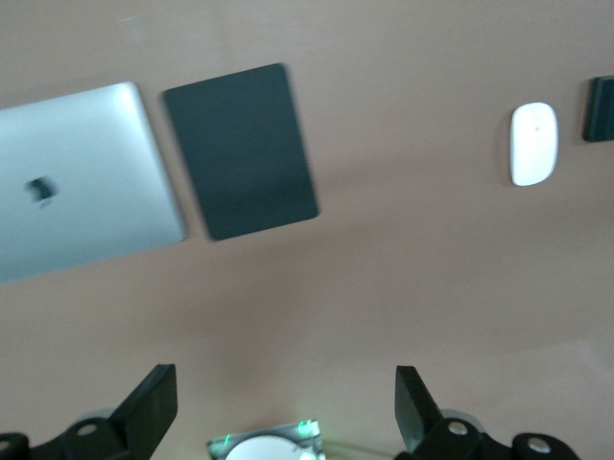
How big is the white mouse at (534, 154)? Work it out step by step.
True size: about 11.1 cm
Edge pixels: (534, 103), (534, 183)
Size in pixels = 183 - 103 = 80 px
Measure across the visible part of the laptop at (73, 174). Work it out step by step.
True size: about 21.1 cm
Edge pixels: (56, 98), (93, 260)
Size in pixels = sqrt((93 - 56)^2 + (260 - 98)^2) = 166 px
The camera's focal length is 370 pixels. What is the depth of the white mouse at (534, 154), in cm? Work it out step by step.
Distance from the camera = focal length * true size / size in pixels = 370 * 11.1 / 80 = 51.3 cm
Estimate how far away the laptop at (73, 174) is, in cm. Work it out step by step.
Distance from the camera = focal length * true size / size in pixels = 370 * 21.1 / 166 = 47.0 cm
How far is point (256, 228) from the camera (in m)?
0.525
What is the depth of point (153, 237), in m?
0.506
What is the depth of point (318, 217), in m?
0.528
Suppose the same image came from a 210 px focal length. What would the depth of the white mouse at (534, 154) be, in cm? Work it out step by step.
Distance from the camera = focal length * true size / size in pixels = 210 * 11.1 / 80 = 29.1 cm
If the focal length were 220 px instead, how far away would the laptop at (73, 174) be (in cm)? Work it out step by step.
Distance from the camera = focal length * true size / size in pixels = 220 * 21.1 / 166 = 28.0 cm
